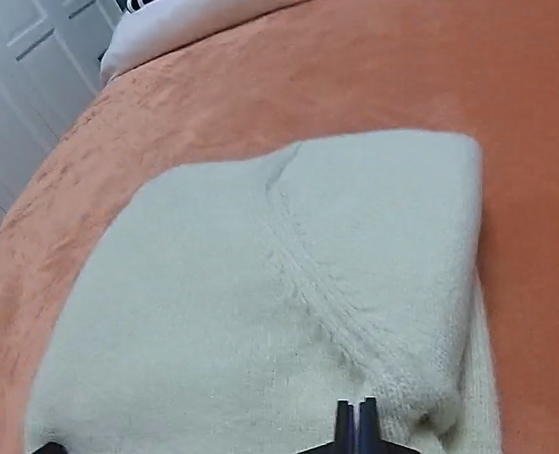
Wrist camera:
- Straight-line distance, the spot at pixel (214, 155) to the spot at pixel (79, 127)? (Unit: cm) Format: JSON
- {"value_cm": 53}
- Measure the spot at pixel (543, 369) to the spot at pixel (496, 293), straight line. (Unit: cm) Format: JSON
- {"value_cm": 5}
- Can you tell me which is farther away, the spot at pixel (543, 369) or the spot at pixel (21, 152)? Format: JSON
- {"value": "spot at pixel (21, 152)"}
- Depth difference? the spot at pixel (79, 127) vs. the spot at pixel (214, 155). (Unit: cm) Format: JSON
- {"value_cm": 38}
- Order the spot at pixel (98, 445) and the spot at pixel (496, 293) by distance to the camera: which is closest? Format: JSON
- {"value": "spot at pixel (98, 445)"}
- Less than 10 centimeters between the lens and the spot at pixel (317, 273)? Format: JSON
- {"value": false}
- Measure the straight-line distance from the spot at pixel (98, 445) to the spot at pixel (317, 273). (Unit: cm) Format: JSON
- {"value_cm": 13}
